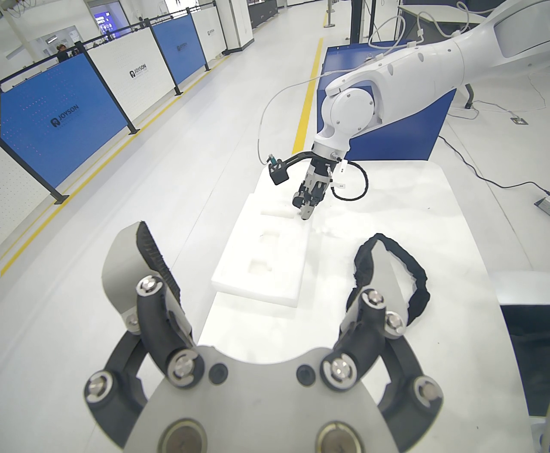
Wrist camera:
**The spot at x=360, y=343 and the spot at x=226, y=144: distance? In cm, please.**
Straight line: 238.0 cm.

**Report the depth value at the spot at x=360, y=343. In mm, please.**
That's 69 mm.

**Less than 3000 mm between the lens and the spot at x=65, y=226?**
Yes.

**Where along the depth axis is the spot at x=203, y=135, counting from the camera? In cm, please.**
Estimated at 243.5 cm.

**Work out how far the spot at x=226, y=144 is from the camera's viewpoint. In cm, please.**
It's about 220.5 cm away.

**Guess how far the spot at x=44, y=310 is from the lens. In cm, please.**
The spot at x=44, y=310 sits about 132.4 cm away.

